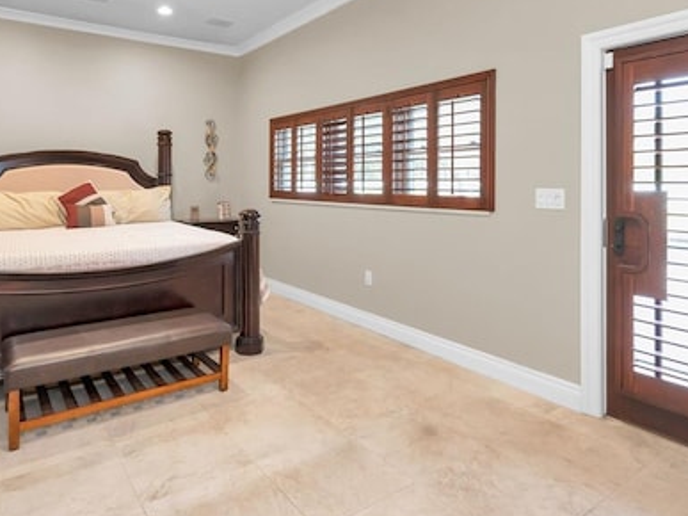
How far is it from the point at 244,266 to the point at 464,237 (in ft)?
5.23

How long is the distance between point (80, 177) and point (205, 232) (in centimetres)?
201

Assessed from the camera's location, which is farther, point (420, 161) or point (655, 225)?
point (420, 161)

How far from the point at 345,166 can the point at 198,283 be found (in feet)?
6.15

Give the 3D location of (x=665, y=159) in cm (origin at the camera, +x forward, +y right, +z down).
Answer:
(245, 157, -50)

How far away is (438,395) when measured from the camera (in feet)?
9.86

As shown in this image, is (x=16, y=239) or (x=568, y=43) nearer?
(x=568, y=43)

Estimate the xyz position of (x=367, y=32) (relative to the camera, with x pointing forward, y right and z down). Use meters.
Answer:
(4.00, 0.19, -1.98)

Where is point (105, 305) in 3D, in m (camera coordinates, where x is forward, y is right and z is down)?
(2.84, -1.50, 0.29)

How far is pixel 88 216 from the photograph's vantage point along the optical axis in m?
4.00

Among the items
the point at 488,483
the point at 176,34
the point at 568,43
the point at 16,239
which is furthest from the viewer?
the point at 176,34

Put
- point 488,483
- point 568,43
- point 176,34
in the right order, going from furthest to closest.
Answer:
point 176,34, point 568,43, point 488,483

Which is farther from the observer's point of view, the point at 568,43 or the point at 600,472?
the point at 568,43

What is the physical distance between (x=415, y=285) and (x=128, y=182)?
3369 millimetres

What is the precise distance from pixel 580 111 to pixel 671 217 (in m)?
0.72

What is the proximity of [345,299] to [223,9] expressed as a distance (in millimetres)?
3158

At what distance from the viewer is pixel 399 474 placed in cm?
220

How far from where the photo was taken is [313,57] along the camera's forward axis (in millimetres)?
4629

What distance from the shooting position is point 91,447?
89.1 inches

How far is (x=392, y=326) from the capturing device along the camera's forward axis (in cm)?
401

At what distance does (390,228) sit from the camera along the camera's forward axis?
3.99 m

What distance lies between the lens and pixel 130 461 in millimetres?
2166

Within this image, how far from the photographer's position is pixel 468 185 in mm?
3365
